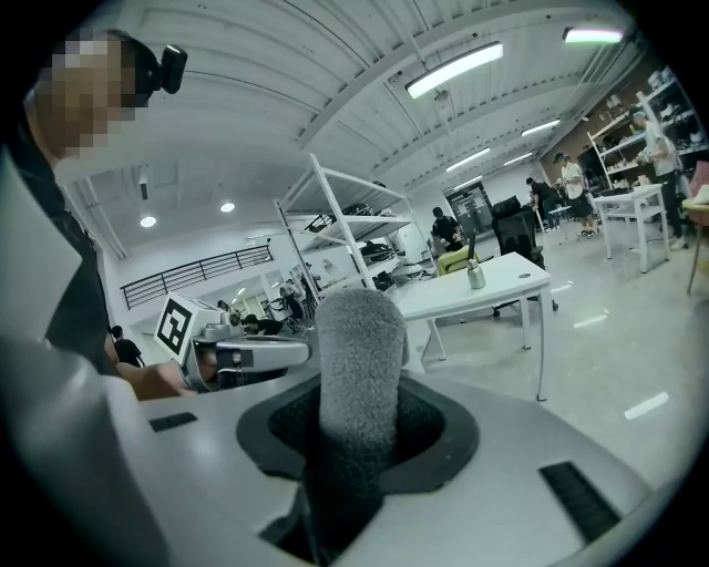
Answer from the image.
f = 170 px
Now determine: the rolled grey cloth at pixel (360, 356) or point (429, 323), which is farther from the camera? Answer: Point (429, 323) sits farther back.
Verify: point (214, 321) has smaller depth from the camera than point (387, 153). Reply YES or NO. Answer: YES
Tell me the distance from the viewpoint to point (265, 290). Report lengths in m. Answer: The depth is 6.29 m.
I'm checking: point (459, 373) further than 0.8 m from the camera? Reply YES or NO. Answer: YES
